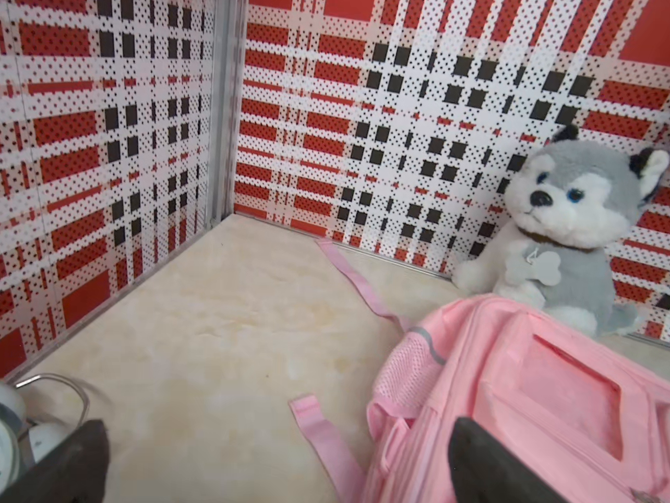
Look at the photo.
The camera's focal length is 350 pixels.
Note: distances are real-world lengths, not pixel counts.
Can you estimate how far the point at (157,444) is from the point at (205,431)? Approximately 3.5 centimeters.
depth check: the point at (406,305) beyond the point at (157,444)? Return a boolean. True
Measure the straight-line distance from the point at (281,268) to the point at (406,305). roughly 16.9 centimeters
Depth reading at the point at (366,209)? That's 61.0 centimeters.
How far apart are the point at (366,209) and the point at (259,128) in real space, point to point? Somewhere around 22.2 centimeters.
Which one is closer to the lens, the point at (281,268) or the point at (397,152), in this image? The point at (281,268) is the nearer one.
